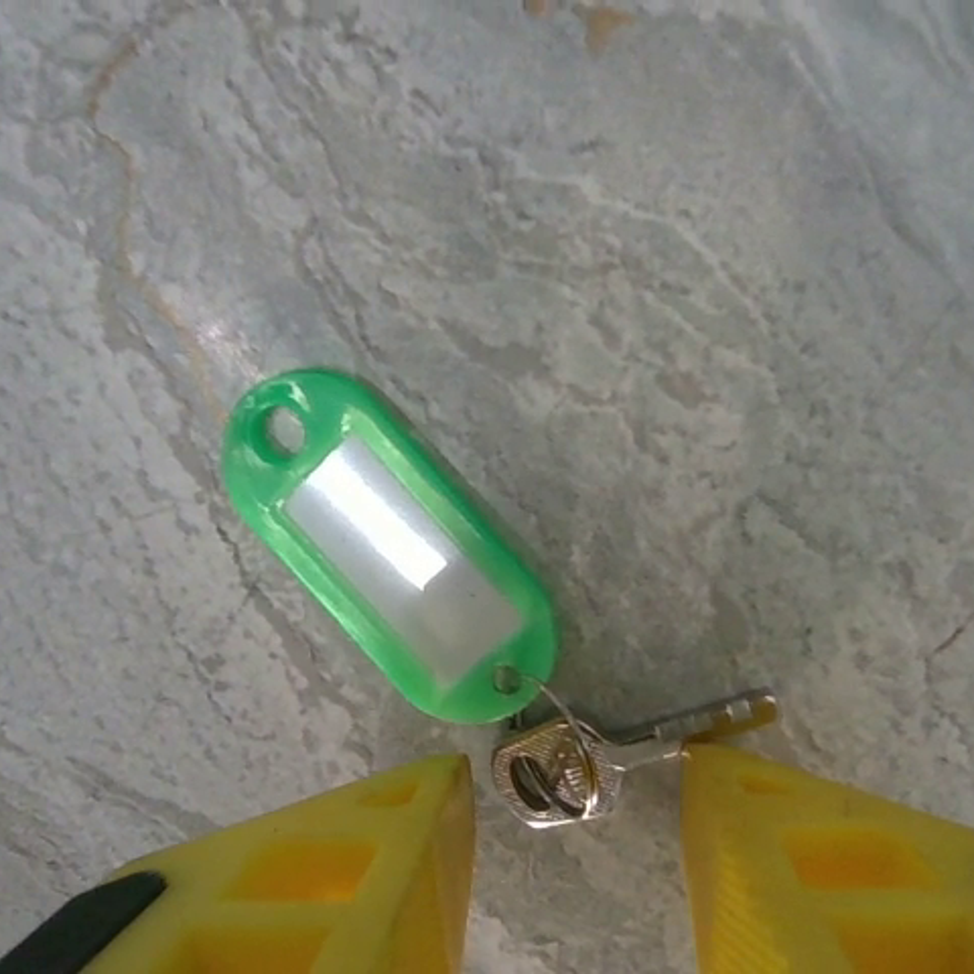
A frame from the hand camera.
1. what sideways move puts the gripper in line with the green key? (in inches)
Left by 0.9 inches.
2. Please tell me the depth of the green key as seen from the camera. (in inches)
3.7 inches.
